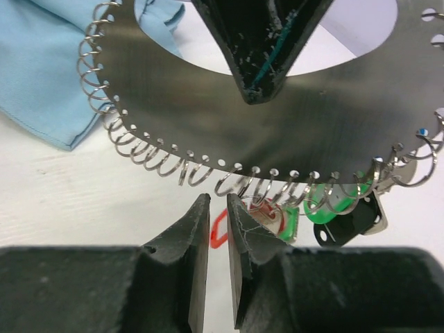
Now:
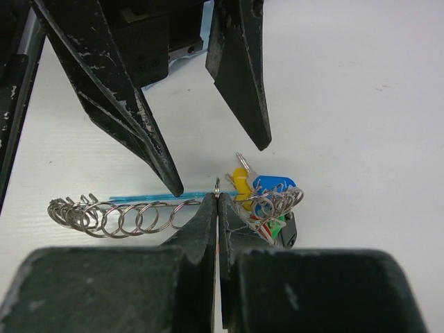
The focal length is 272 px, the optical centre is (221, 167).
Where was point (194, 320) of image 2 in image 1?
on the gripper
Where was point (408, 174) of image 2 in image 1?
hidden
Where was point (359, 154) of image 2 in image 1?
hidden
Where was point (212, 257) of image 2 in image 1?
on the gripper
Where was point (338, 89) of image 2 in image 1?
hidden
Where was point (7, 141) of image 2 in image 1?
out of view
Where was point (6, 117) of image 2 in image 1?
out of view
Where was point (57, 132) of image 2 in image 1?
out of view
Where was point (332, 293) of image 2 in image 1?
on the gripper
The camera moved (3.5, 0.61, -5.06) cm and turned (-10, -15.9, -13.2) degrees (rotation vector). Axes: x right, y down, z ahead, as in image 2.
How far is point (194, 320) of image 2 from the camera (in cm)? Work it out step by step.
Same point in image 1: it moves with the camera, so can't triangulate
Estimated depth ≈ 5.2 cm
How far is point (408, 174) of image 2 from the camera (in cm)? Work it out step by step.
Same point in image 1: hidden, so can't triangulate
Estimated depth ≈ 32.6 cm
